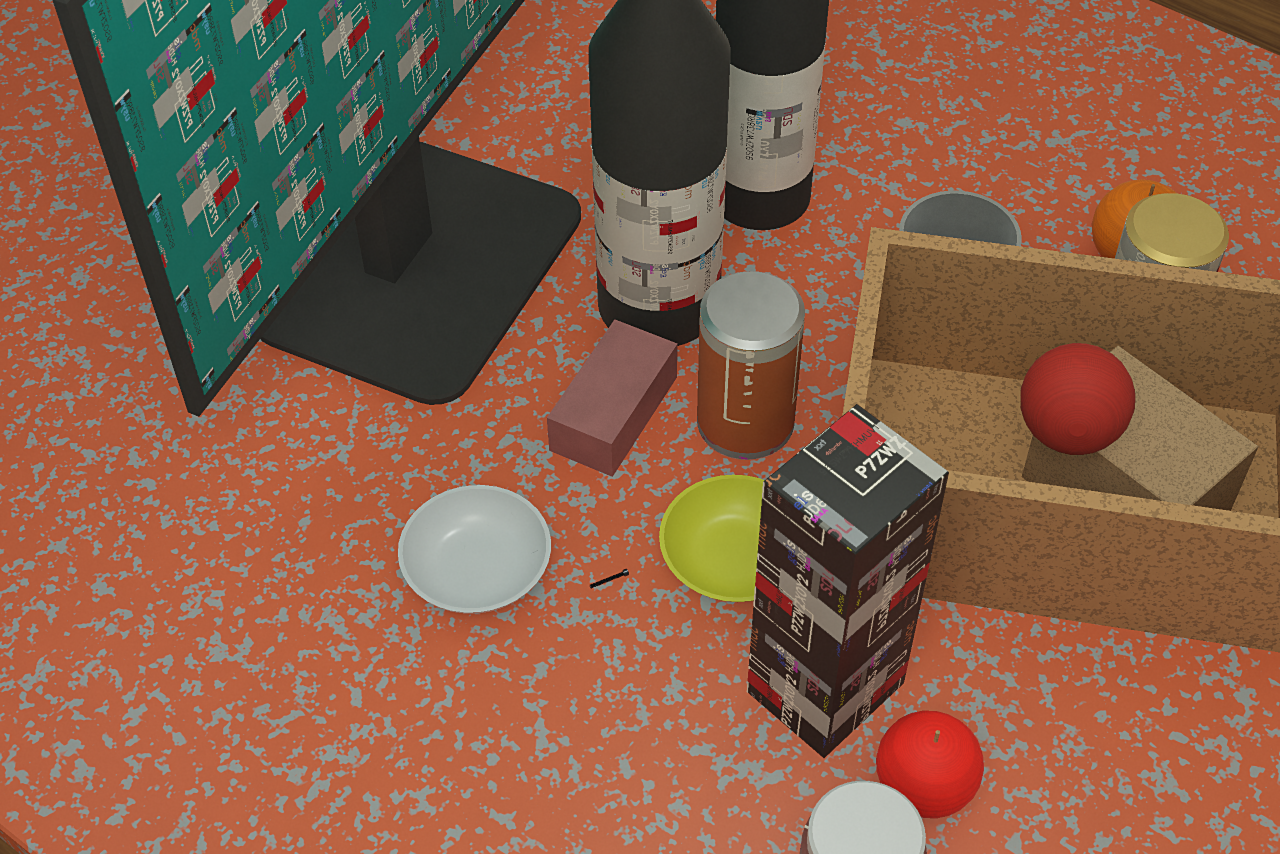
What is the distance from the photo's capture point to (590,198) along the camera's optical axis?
1378mm

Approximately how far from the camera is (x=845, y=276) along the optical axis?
4.356 feet

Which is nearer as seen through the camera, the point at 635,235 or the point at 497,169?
the point at 635,235

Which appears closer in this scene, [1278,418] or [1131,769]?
[1131,769]

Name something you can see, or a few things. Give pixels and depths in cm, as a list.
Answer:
- bowl [474, 549]: 118.0 cm

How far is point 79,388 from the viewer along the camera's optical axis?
1269mm

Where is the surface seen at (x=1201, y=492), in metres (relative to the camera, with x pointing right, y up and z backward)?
(0.341, -0.040, -1.113)

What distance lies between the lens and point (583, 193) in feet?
4.531

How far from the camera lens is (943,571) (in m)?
1.133

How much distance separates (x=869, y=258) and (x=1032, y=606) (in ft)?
0.798

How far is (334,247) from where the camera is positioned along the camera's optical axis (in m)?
1.335

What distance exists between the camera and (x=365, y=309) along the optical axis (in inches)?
51.12

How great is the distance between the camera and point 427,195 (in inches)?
53.82

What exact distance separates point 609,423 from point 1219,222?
418mm

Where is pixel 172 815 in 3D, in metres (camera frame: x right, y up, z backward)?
(-0.274, -0.228, -1.072)

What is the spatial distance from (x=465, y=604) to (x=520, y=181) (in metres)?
0.372

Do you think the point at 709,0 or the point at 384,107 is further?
the point at 709,0

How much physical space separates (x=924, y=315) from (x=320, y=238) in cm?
40.3
